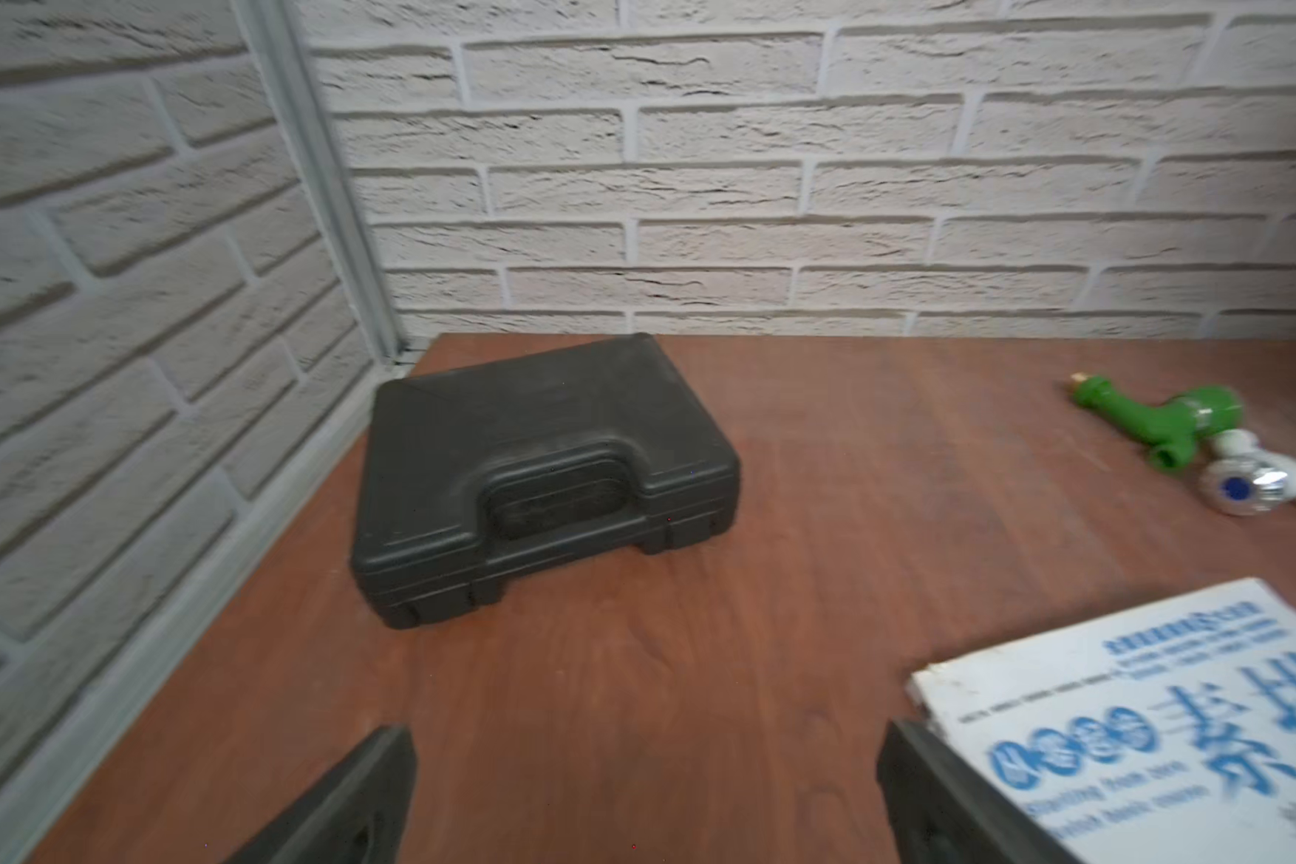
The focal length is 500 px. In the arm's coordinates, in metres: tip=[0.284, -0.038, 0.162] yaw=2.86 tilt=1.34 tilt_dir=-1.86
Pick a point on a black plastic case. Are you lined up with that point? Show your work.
Black plastic case: at (543, 474)
Where the gripper would land if lowered vertically: below the image
Gap right in the image ≈ -0.069 m
Gap up in the image ≈ 0.195 m
Image right, in the arm's axes = (cos(yaw), sin(yaw)) = (cos(2.86), sin(2.86)) = (-0.961, 0.278)
Image up, in the arm's axes = (-sin(yaw), cos(yaw)) = (-0.278, -0.961)
Move = gap right · image right + gap up · image up = -0.069 · (-0.961, 0.278) + 0.195 · (-0.278, -0.961) = (0.012, -0.207) m
Goal = tip + move = (0.284, -0.038) + (0.012, -0.207) = (0.296, -0.245) m
Distance to move = √(0.012² + (-0.207)²) = 0.207 m
Lined up (within 0.02 m)? 0.207 ≥ 0.02, so no
